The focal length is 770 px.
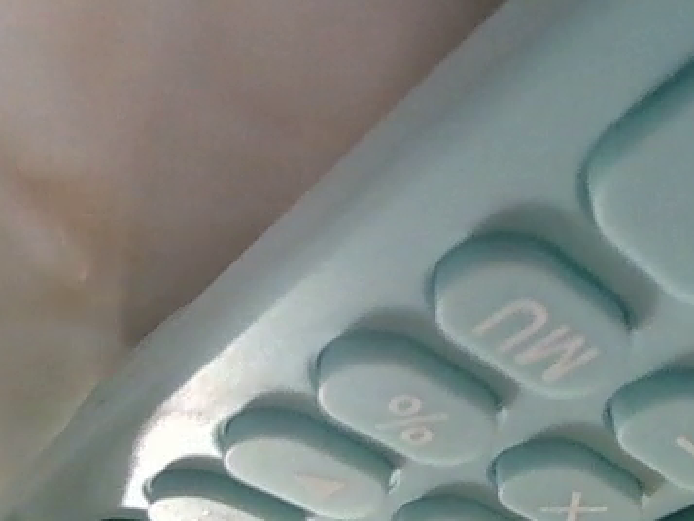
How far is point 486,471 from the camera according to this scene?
0.078 metres

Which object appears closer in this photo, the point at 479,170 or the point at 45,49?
the point at 479,170

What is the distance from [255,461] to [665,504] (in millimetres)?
44

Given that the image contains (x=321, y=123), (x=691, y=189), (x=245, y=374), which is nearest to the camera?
(x=691, y=189)

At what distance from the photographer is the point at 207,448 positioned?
0.081 m

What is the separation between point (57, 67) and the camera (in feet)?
0.289

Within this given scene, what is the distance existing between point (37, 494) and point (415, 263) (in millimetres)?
56

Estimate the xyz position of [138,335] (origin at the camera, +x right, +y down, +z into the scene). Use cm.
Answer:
(-2.7, 1.0, 10.3)

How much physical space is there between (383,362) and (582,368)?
0.017 meters

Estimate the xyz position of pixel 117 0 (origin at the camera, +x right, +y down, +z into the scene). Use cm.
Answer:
(-2.4, -2.7, 8.6)

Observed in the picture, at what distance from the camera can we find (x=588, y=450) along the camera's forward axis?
0.240 feet

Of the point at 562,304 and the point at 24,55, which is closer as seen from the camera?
the point at 562,304

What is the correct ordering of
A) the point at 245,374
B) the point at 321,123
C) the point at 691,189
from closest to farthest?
the point at 691,189 → the point at 245,374 → the point at 321,123

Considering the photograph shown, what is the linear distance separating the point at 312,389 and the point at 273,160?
0.034 m

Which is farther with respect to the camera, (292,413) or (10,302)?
(10,302)

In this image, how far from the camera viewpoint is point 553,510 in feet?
0.253

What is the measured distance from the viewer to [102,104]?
0.090 m

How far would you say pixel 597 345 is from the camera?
0.203 ft

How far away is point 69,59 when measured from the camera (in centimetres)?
8.8

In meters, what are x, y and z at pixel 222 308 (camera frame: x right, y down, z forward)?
(-0.011, 0.004, 0.072)

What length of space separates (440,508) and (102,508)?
0.039m

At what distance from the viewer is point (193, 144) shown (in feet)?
0.308
